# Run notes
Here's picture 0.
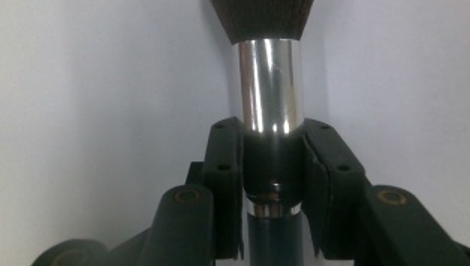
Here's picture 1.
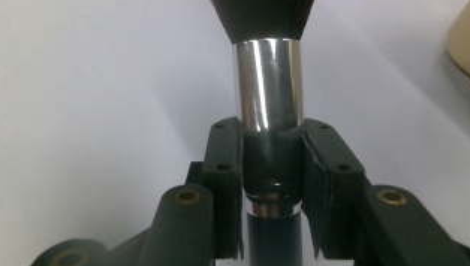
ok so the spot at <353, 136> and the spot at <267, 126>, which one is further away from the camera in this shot the spot at <353, 136>
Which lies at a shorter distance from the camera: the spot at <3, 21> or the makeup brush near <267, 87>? the makeup brush near <267, 87>
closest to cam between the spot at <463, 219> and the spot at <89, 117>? the spot at <463, 219>
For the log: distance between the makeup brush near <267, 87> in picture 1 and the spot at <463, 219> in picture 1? roughly 5.2 inches
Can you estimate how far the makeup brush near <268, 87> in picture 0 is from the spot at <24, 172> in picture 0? roughly 3.8 inches
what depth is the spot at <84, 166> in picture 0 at roughly 4.6 inches
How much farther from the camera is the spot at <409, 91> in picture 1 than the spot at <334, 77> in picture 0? 2.9 inches
